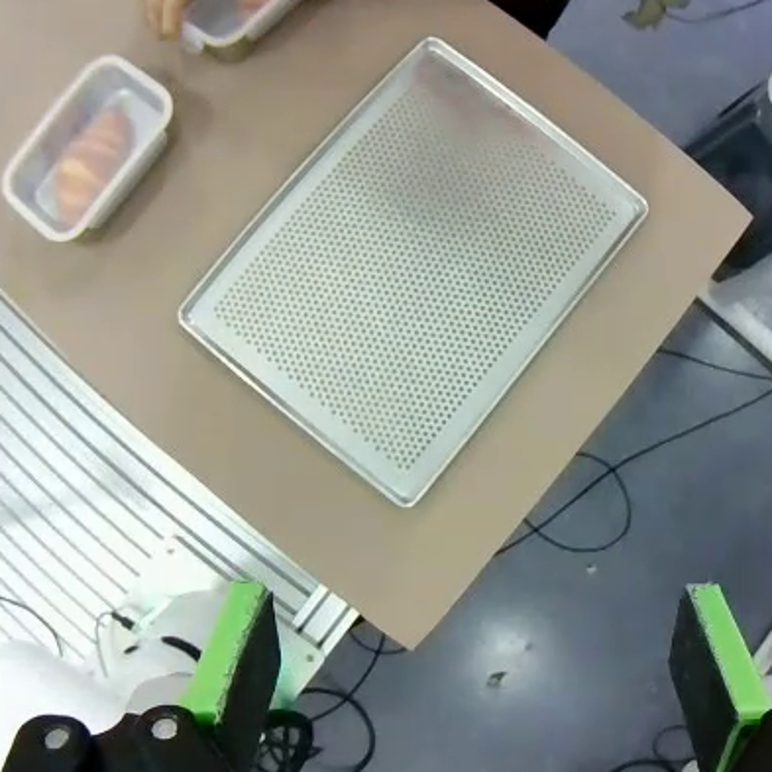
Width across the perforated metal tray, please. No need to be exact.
0.41 m
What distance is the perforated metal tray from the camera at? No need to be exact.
0.71 m
